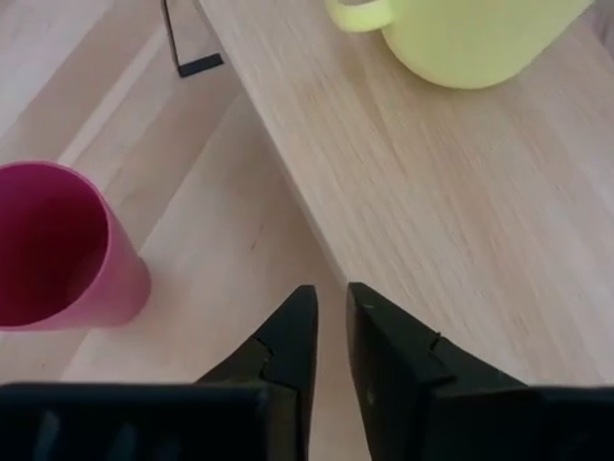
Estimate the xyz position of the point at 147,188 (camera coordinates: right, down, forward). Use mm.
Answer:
(-128, -33, 326)

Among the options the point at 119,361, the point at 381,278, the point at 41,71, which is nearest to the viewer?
the point at 381,278

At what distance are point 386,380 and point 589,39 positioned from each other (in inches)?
10.22

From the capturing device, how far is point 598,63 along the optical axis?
0.237m

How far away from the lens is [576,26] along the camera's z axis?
24.1 centimetres

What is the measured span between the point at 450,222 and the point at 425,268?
26 millimetres

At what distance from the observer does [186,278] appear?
313 mm

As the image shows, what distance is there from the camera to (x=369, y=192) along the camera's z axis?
0.630 feet

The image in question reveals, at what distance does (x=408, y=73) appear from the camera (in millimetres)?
215

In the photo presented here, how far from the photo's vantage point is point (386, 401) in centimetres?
7.3

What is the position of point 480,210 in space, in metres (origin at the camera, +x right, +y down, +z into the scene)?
(0.081, -0.009, 0.199)

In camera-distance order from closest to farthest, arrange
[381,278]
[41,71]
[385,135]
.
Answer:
[381,278]
[385,135]
[41,71]

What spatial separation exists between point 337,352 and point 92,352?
0.587 feet

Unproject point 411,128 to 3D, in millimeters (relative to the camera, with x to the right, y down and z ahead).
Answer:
(51, -50, 206)

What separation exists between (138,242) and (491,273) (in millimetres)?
247

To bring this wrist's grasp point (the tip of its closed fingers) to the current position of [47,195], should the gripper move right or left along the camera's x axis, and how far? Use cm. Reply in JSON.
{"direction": "left", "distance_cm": 14.0}

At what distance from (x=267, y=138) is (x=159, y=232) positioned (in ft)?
0.535

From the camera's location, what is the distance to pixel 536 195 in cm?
20.6

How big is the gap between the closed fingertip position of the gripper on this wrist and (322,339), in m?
0.217

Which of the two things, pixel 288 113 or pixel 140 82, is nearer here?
pixel 288 113

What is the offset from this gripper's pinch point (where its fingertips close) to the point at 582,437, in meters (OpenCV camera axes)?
(0.019, -0.003, -0.074)

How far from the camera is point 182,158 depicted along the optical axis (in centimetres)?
33.9

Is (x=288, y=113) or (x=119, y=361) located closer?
(x=288, y=113)

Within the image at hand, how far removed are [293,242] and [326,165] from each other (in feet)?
0.487

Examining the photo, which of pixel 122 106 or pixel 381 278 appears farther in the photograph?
pixel 122 106

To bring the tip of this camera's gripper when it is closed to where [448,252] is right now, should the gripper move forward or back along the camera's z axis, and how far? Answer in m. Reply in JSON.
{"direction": "forward", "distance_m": 0.080}

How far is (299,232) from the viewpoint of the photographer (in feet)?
1.108
